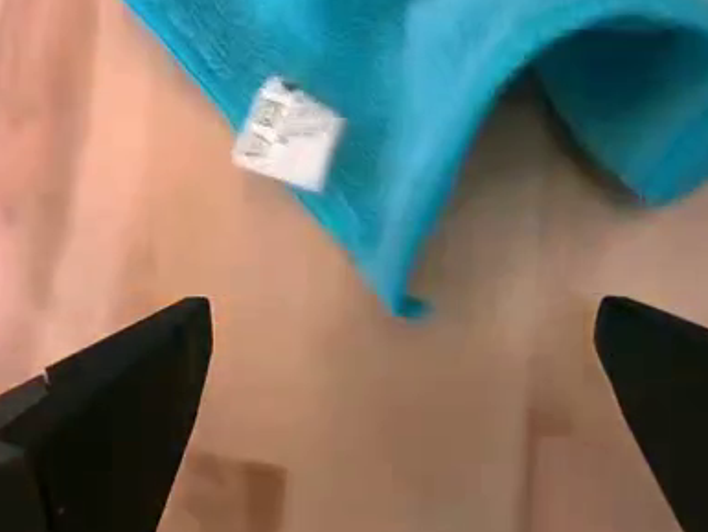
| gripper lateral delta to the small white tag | left: 24 mm |
